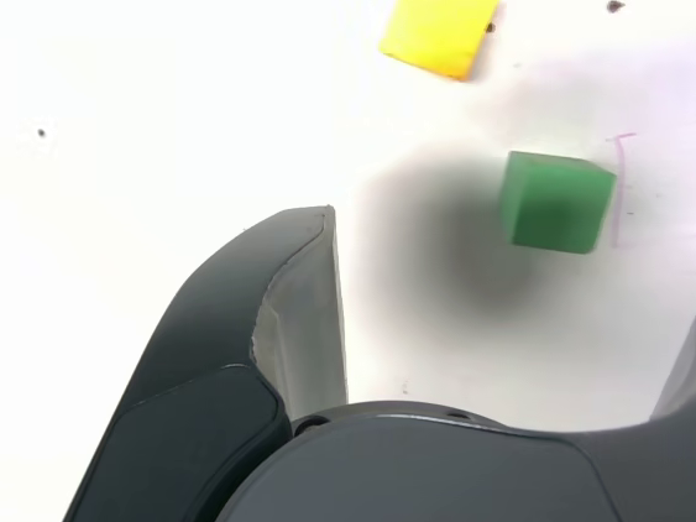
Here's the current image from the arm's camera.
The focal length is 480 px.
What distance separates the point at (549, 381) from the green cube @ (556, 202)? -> 5.3 in
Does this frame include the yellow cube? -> yep
